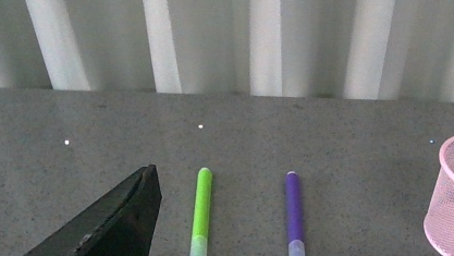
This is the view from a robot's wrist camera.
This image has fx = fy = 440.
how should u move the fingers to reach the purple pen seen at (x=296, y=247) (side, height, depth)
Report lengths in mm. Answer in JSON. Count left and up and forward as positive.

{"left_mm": 3, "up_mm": -262, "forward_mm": 206}

